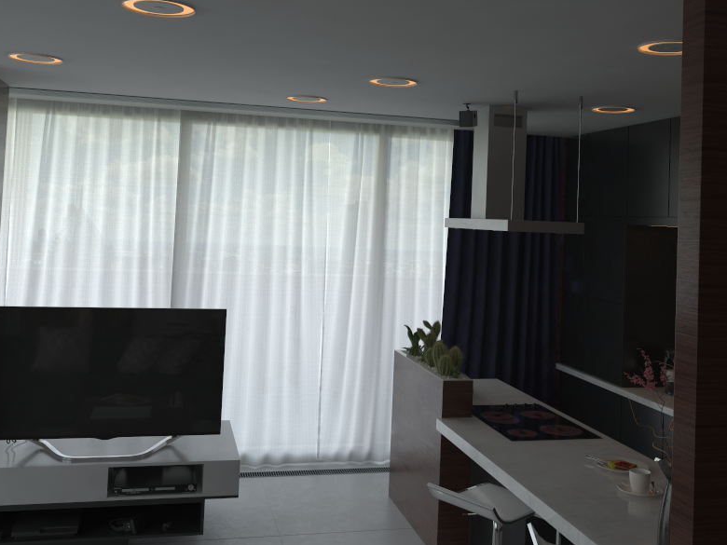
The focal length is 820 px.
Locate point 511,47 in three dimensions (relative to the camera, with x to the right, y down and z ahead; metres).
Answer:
(0.60, -0.91, 3.24)

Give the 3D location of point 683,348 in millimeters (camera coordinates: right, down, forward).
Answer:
(949, 225, 2450)

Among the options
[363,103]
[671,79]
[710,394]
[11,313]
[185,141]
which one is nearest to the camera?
[710,394]

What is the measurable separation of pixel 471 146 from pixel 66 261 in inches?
121

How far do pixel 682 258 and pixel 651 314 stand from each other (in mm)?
3402

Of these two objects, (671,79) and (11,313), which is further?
(11,313)

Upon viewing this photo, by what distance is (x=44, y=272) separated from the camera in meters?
5.84

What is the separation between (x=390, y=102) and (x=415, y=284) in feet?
5.99

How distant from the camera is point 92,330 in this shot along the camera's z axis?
459cm

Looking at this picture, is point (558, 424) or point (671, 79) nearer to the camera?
point (671, 79)

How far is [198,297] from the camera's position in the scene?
19.6 feet

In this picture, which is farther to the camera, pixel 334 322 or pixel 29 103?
pixel 334 322

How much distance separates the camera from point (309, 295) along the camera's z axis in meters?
6.18

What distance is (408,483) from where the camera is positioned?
206 inches

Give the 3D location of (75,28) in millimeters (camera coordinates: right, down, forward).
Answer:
(-1159, -982, 3266)

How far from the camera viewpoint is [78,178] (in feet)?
18.9

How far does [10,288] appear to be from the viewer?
5.75m

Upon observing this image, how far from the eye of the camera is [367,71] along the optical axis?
3923 mm

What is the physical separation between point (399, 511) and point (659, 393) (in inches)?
73.6

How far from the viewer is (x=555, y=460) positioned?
12.7 feet

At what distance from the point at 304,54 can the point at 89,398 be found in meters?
2.29

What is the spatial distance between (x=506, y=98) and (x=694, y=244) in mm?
2375

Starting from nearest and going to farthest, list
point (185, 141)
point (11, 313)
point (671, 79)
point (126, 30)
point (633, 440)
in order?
point (126, 30) → point (671, 79) → point (11, 313) → point (633, 440) → point (185, 141)
